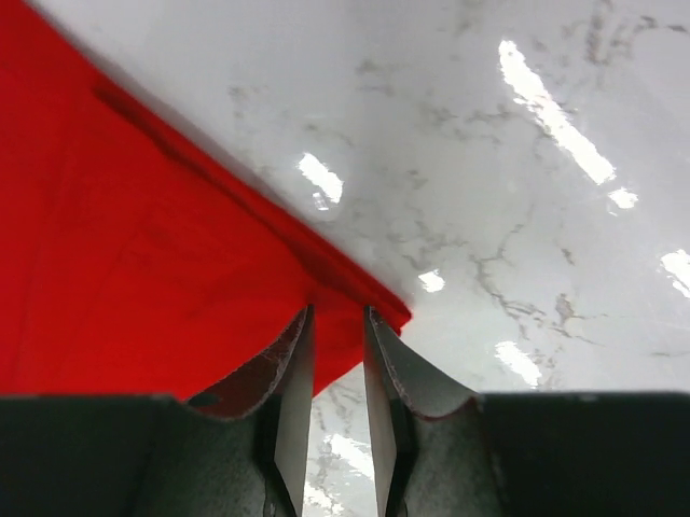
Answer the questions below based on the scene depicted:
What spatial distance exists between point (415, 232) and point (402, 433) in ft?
0.29

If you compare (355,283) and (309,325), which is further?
(355,283)

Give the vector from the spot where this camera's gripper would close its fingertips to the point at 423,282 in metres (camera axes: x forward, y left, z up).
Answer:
(0.000, -0.030, 0.013)

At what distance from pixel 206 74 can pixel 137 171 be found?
0.143 ft

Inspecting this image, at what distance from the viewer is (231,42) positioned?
117 mm

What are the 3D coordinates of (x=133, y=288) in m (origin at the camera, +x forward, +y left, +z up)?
(0.172, 0.086, -0.012)

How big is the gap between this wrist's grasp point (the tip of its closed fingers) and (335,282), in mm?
13

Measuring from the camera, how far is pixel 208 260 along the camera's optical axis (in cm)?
15.8

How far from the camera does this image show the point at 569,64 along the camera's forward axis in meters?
0.10

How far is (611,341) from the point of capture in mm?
147

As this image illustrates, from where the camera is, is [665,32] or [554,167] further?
[554,167]

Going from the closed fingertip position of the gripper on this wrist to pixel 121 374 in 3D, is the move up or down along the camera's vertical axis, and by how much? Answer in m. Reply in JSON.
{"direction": "down", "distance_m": 0.035}

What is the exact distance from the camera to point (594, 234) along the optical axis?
0.13m

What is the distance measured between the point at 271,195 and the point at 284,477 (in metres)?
0.09

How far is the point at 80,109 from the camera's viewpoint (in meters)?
0.14

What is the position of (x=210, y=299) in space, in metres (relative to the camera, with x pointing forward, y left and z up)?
(0.168, 0.053, -0.016)

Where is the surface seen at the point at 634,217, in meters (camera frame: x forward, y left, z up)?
(0.122, -0.086, 0.013)

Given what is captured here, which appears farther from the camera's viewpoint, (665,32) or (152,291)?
(152,291)

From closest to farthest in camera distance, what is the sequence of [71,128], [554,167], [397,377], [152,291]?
[397,377] → [554,167] → [71,128] → [152,291]

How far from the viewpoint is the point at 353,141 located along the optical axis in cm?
12.6

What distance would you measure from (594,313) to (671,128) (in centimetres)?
6.3

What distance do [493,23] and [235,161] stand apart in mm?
84

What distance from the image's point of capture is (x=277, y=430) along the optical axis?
2.72 inches

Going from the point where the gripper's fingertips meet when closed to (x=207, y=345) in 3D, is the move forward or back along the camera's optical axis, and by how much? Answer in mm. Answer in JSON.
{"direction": "forward", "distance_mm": 33}

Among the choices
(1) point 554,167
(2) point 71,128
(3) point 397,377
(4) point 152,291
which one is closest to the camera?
(3) point 397,377

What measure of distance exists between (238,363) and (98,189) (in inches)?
3.54

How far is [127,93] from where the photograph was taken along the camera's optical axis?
0.429 feet
